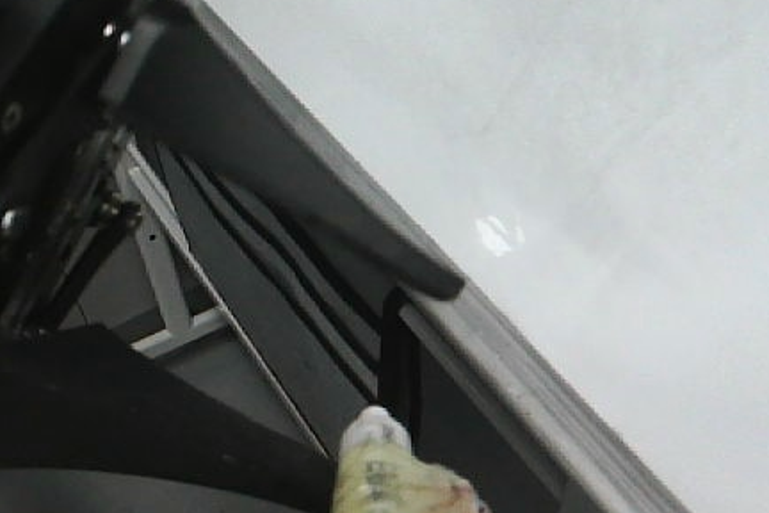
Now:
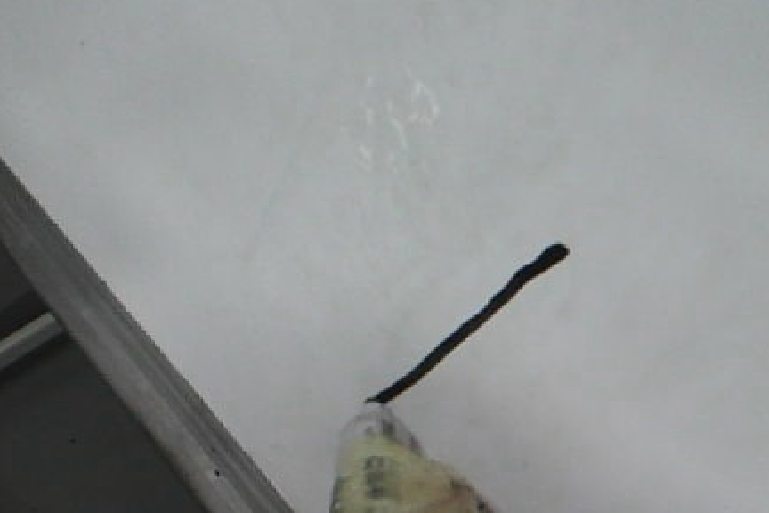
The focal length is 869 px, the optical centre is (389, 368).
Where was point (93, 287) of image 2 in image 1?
[353, 170]
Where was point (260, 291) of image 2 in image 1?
[494, 159]
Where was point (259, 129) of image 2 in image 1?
[507, 47]
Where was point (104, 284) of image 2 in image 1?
[362, 168]
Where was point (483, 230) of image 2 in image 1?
[677, 102]
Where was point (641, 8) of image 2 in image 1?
out of view
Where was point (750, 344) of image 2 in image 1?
out of view
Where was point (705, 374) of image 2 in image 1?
out of view
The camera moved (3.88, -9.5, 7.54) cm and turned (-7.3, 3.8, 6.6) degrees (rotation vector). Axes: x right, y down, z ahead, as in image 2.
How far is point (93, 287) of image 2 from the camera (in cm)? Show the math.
In image 1: (353, 170)
Lens distortion: small
With the camera's turn undone = (353, 170) rotated by (7.3, -3.8, -6.6) degrees = (262, 57)
Parallax in y = 57 - 287 = -230 px
Pixels from centre = 57 - 368 = -311 px
Depth = (focal length * move down - pixels from centre * move ahead) / parallax = (869 * (-9.5) - (-311) * 7.54) / (-230) = (-8255.5 - (-2344.94)) / (-230) = -5910.56 / (-230) = 25.7 cm
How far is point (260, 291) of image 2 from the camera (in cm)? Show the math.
In image 1: (494, 159)
Lens distortion: small
With the camera's turn undone = (494, 159) rotated by (7.3, -3.8, -6.6) degrees = (407, 31)
Parallax in y = 31 - 291 = -260 px
Pixels from centre = 31 - 368 = -337 px
Depth = (focal length * move down - pixels from centre * move ahead) / parallax = (869 * (-9.5) - (-337) * 7.54) / (-260) = (-8255.5 - (-2540.98)) / (-260) = -5714.52 / (-260) = 22.0 cm
